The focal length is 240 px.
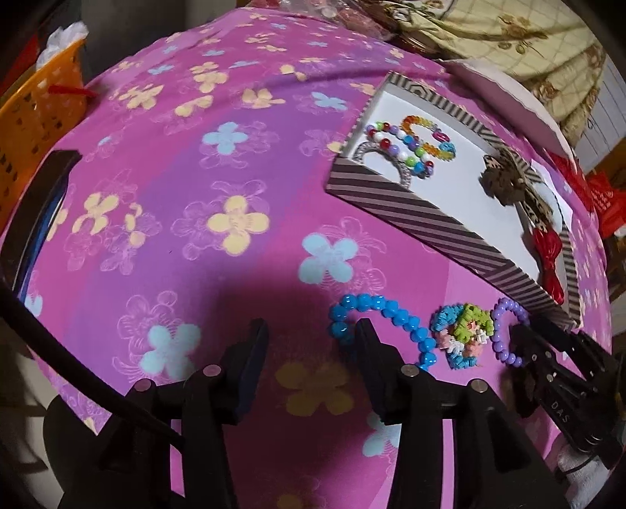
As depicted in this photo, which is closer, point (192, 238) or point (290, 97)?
point (192, 238)

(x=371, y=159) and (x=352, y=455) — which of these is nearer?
(x=352, y=455)

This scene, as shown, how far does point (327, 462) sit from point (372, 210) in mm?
168

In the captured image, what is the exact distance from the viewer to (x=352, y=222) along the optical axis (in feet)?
0.54

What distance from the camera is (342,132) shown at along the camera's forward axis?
20.2 cm

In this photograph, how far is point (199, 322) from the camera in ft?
0.40

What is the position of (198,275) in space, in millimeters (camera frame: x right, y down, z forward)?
(-68, 7, 131)

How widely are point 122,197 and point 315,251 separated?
0.16 m

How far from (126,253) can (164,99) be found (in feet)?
0.60

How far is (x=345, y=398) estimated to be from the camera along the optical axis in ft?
0.40

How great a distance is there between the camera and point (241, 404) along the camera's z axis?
0.223 feet

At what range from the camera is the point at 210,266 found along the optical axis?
0.441ft

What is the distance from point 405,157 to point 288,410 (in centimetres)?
20.4

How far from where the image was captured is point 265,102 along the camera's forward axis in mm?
201

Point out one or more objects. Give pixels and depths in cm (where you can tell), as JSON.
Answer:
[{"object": "striped box", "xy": [395, 204], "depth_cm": 15.0}, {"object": "multicolour bracelet", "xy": [466, 334]}, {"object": "purple bead bracelet", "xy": [504, 333]}, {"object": "orange basket", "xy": [39, 118]}, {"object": "blue bracelet", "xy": [389, 313]}]

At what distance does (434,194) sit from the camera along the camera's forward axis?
193 mm

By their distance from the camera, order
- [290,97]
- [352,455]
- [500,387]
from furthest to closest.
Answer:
[290,97] → [500,387] → [352,455]

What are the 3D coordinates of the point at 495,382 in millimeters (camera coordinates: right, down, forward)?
(150, 99, 138)
